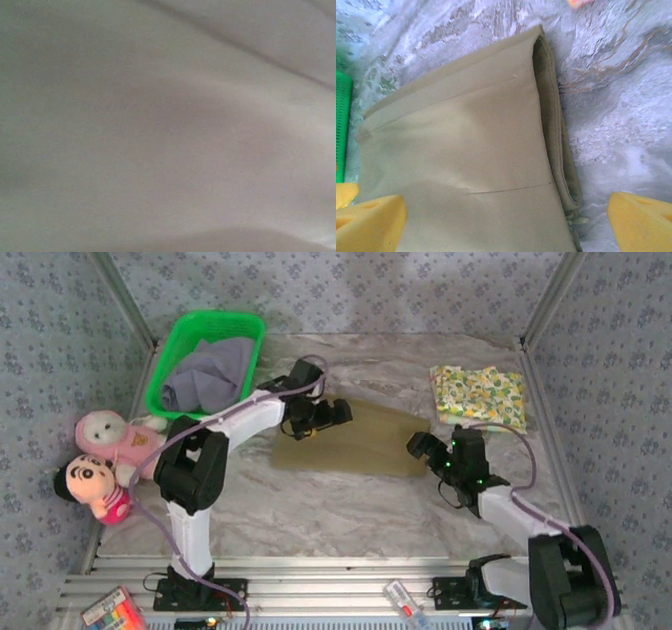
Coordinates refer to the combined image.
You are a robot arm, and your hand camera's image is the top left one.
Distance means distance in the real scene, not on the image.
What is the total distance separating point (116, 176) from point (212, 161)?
4.8 cm

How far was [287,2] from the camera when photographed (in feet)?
0.539

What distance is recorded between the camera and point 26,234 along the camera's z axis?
13.1cm

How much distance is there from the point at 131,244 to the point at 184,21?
104mm

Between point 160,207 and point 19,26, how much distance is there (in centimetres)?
9.3

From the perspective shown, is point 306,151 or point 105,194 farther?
point 306,151

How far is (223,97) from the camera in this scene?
0.516ft

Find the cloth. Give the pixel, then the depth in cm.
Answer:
(183, 116), 15.1 cm

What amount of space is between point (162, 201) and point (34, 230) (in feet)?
0.181

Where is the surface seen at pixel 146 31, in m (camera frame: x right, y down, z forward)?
(-0.009, -0.039, 0.139)

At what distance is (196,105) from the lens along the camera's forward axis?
152mm

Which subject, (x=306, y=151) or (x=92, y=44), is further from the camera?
(x=306, y=151)

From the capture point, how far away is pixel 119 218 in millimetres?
145

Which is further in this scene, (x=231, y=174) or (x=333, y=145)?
(x=333, y=145)

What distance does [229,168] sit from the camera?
164 mm

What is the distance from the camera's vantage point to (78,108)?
13.3 centimetres

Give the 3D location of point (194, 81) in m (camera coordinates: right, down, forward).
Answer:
(0.013, -0.020, 0.150)

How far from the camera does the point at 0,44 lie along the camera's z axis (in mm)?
120
